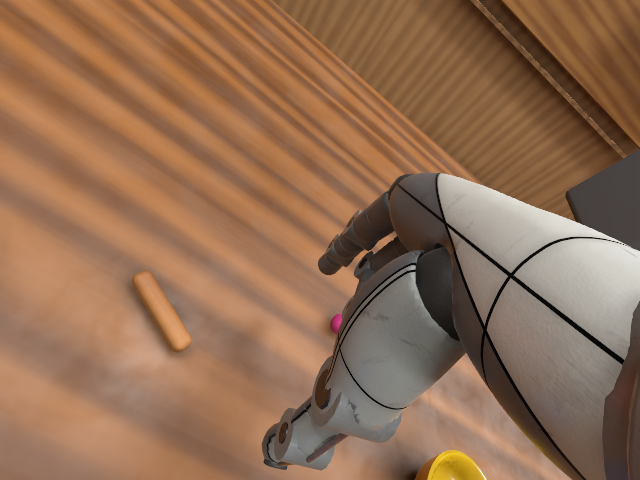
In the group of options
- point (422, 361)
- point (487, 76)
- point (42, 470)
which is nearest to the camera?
point (422, 361)

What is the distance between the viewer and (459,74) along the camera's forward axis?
122.5 centimetres

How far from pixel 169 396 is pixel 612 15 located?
57.00 inches

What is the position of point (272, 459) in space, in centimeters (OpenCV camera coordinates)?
(-2.0, 9.3, 14.2)

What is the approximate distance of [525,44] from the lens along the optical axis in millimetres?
1115

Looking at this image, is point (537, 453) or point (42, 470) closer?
point (42, 470)

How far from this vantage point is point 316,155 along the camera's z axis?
0.422 m

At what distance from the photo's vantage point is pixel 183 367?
21.8cm

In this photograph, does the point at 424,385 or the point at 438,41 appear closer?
the point at 424,385

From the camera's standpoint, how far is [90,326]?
0.201m

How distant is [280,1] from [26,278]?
1.362m

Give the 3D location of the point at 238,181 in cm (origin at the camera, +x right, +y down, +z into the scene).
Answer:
(-8.0, -5.7, 32.7)

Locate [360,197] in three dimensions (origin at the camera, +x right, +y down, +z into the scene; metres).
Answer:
(0.052, -0.054, 0.429)

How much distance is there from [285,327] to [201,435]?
0.312 feet

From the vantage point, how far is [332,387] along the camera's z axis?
0.336ft

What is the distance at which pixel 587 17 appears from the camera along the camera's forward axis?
3.295 ft

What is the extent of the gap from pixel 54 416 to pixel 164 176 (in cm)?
18.2

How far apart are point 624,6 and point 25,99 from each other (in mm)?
1432

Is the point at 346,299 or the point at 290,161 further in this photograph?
the point at 290,161

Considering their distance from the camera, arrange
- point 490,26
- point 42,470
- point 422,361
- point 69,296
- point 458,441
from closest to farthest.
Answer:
point 422,361, point 42,470, point 69,296, point 458,441, point 490,26

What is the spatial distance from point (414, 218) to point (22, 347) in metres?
0.213

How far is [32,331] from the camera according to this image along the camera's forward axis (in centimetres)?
18.5

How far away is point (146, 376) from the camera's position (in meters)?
0.204
